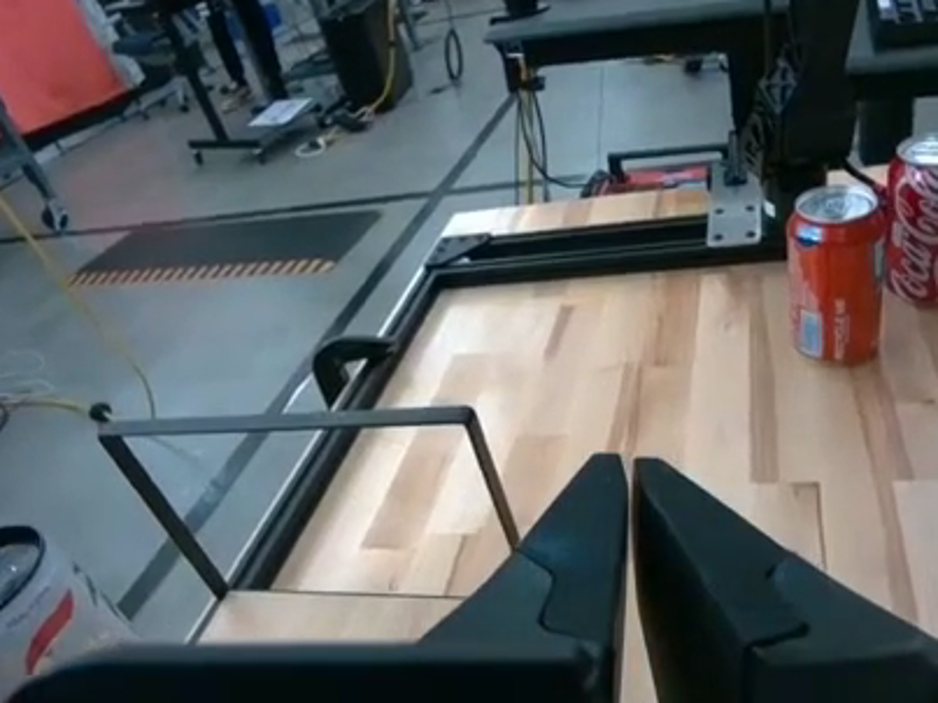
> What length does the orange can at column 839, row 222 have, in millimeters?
127 millimeters
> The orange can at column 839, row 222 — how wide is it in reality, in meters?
0.061 meters
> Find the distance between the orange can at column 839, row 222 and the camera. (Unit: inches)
19.8 inches
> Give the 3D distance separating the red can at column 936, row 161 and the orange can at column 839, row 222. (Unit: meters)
0.107 meters
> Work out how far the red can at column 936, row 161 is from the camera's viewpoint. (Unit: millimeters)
541 millimeters
